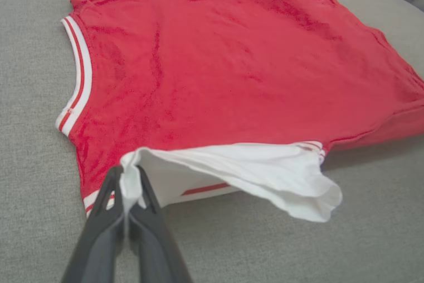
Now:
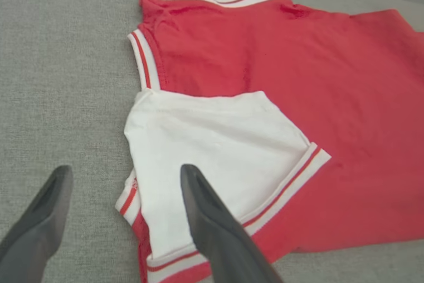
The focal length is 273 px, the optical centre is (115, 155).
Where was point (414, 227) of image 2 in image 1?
[305, 124]
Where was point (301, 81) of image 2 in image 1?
[203, 38]
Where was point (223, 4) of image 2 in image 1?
out of view
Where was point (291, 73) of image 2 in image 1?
[194, 34]
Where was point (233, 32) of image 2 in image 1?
[145, 12]
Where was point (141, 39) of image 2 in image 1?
[72, 23]
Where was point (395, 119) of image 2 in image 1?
[284, 56]
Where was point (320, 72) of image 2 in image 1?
[218, 31]
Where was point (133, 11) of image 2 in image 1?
[66, 7]
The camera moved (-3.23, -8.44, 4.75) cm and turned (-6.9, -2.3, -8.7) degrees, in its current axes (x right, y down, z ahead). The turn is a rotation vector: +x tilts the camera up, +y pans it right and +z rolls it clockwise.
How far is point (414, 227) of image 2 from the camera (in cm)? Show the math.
Same point in image 1: (305, 124)
Lens distortion: too large to triangulate
Depth ≈ 19.2 cm
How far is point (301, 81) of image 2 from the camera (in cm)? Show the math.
Same point in image 1: (203, 38)
Lens distortion: small
Corrected for the turn = (203, 38) rotated by (6.9, 2.3, 8.7) degrees = (242, 12)
Parallax in y = 12 - 81 = -69 px
Pixels from centre = 12 - 155 = -143 px
Depth = (focal length * move down - pixels from centre * move ahead) / parallax = (273 * (-8.44) - (-143) * 4.75) / (-69) = (-2304.12 - (-679.25)) / (-69) = -1624.87 / (-69) = 23.5 cm
